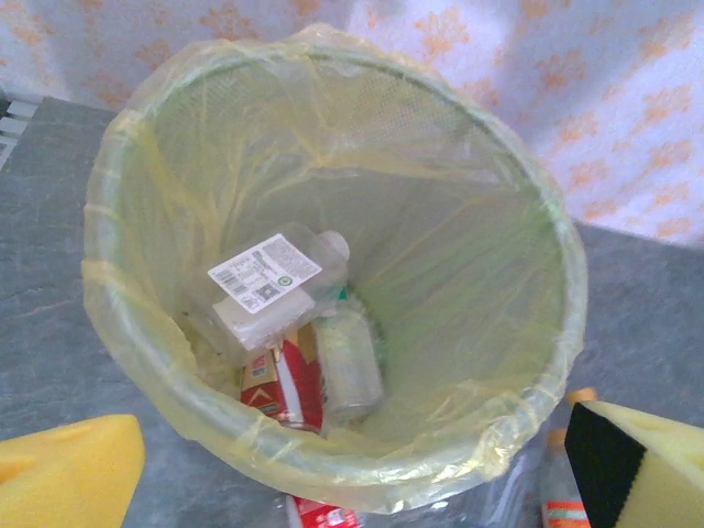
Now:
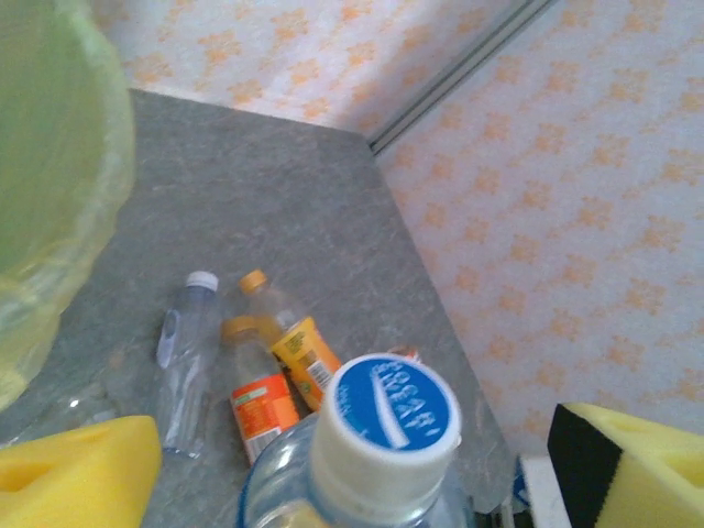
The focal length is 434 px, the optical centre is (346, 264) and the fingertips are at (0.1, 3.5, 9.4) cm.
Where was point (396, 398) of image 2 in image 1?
out of view
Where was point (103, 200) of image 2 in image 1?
[572, 350]
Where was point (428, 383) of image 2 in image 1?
out of view
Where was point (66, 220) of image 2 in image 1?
[544, 359]
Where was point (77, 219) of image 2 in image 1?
[554, 360]
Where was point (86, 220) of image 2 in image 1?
[560, 362]
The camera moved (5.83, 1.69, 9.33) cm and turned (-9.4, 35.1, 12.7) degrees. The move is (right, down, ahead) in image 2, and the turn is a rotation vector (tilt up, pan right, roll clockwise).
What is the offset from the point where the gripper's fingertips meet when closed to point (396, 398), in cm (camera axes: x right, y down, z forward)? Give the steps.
Match in image 1: out of view, so can't triangulate
Estimated depth: about 9.1 cm
Right of the camera = (x - centre x) * depth / focal length = (396 - 346) * 9.1 / 434 = 1.0 cm
Down from the camera = (y - centre y) * depth / focal length = (398 - 264) * 9.1 / 434 = 2.8 cm
From the fingertips = (right, down, depth) - fingertips = (1.0, 2.8, 9.1) - (0.1, 3.5, 9.4) = (0.9, -0.7, -0.3) cm
Is that point where the fingertips would close? yes
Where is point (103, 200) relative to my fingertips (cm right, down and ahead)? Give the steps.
Match in image 1: (572, 350)
Lens distortion: small
Without the rotation = (572, 350) rotated by (9.4, -35.1, -12.7) degrees = (293, 253)
Shift in x = 293 - 103 = 190 px
Pixels from centre = 293 - 346 = -53 px
Depth = (focal length * move right - pixels from centre * move ahead) / shift = (434 * 5.83 - (-53) * 9.33) / 190 = (2530.22 - (-494.49)) / 190 = 3024.71 / 190 = 15.9 cm
Right of the camera = (x - centre x) * depth / focal length = (103 - 346) * 15.9 / 434 = -8.9 cm
Down from the camera = (y - centre y) * depth / focal length = (200 - 264) * 15.9 / 434 = -2.3 cm
From the fingertips = (right, down, depth) - fingertips = (-8.9, -2.3, 15.9) - (0.1, 3.5, 9.4) = (-9.0, -5.8, 6.5) cm
Is that point where the fingertips would close? no
